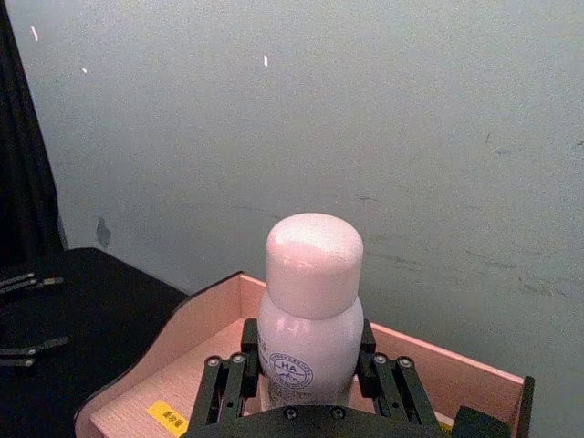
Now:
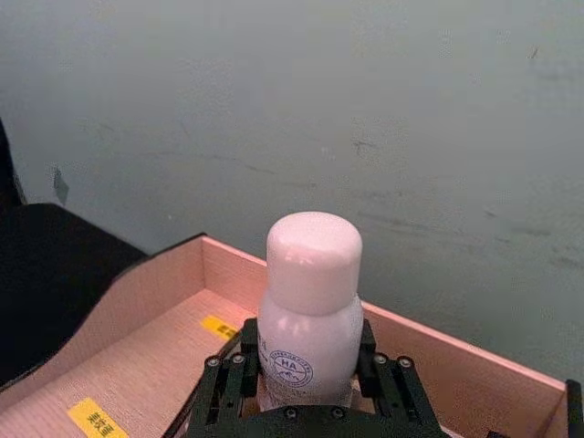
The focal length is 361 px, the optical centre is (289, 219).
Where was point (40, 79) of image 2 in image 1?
[93, 143]
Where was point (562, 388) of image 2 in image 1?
[522, 382]
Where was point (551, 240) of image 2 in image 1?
[515, 271]
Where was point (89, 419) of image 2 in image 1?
[164, 415]
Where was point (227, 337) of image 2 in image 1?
hidden
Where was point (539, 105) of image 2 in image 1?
[494, 171]
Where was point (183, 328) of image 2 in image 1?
[227, 348]
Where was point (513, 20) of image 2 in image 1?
[469, 113]
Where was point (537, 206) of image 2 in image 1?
[502, 245]
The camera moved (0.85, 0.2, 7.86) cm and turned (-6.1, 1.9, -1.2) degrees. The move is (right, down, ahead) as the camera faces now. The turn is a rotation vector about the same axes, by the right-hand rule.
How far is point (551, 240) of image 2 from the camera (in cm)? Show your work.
Same point in image 1: (515, 271)
Lens distortion: small
With the camera's turn undone = (515, 271) rotated by (6.1, -1.9, 1.2) degrees = (496, 236)
Disparity in x = 496 − 551 = -55 px
Pixels from centre = 496 − 289 = 207 px
Depth = (focal length × move right − pixels from centre × move ahead) ÷ disparity = (361 × 0.85 − 207 × 7.86) ÷ (-55) = (306.85 − 1627.02) ÷ (-55) = -1320.17 ÷ (-55) = 24.0 cm
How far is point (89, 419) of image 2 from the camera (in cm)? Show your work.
Same point in image 1: (164, 415)
Lens distortion: small
With the camera's turn undone = (164, 415) rotated by (6.1, -1.9, 1.2) degrees = (153, 367)
Disparity in x = 153 − 89 = 64 px
Pixels from centre = 153 − 289 = -136 px
Depth = (focal length × move right − pixels from centre × move ahead) ÷ disparity = (361 × 0.85 − (-136) × 7.86) ÷ 64 = (306.85 − (-1068.96)) ÷ 64 = 1375.81 ÷ 64 = 21.5 cm
